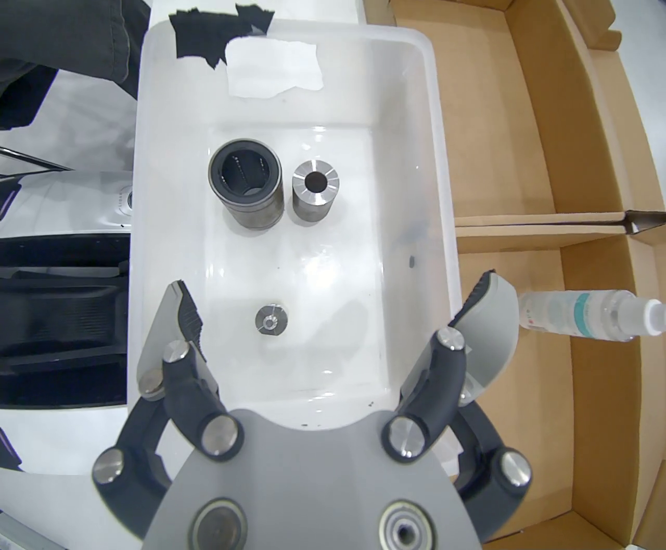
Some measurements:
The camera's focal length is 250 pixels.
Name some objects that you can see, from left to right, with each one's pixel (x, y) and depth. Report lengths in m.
- black tape piece: [206, 35]; 0.158 m
- small metal cylinder: [246, 175]; 0.212 m
- white tape piece: [257, 67]; 0.185 m
- small metal cylinder: [316, 183]; 0.205 m
- white plastic bin: [322, 325]; 0.239 m

